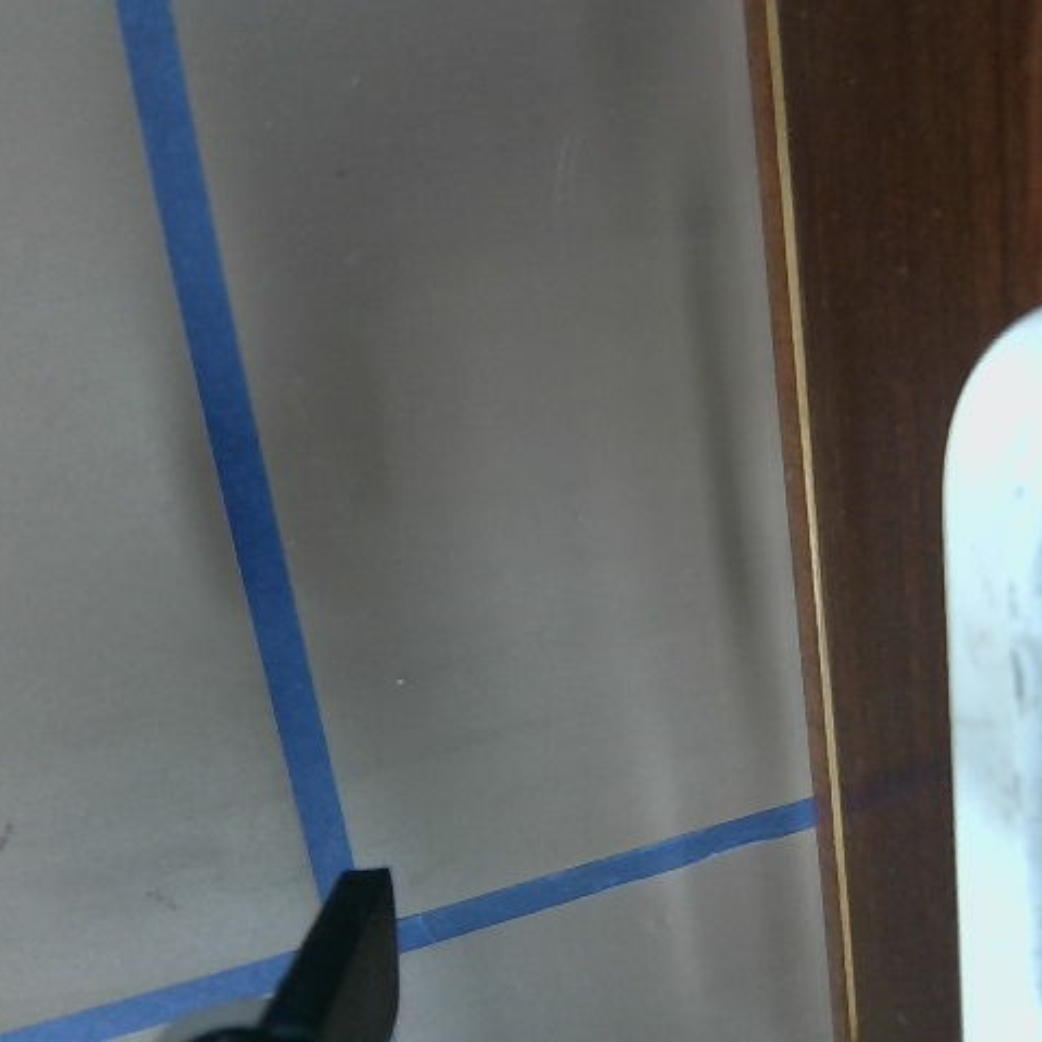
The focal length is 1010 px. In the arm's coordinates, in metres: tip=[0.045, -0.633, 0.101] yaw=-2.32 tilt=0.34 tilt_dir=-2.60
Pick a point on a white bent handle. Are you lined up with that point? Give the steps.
White bent handle: pixel (1032, 402)
Spot straight below the gripper: (535, 671)
Gap right in the image ≈ 0.023 m
Gap up in the image ≈ 0.079 m
Image right, in the arm's axes = (cos(yaw), sin(yaw)) = (cos(-2.32), sin(-2.32)) = (-0.681, -0.732)
Image up, in the arm's axes = (-sin(yaw), cos(yaw)) = (0.732, -0.681)
Move = gap right × image right + gap up × image up = 0.023 × (-0.681, -0.732) + 0.079 × (0.732, -0.681) = (0.042, -0.071) m
Goal = tip + move = (0.045, -0.633) + (0.042, -0.071) = (0.087, -0.704) m
Distance to move = √(0.042² + (-0.071)²) = 0.082 m
Lined up (within 0.02 m)? 0.082 ≥ 0.02, so no
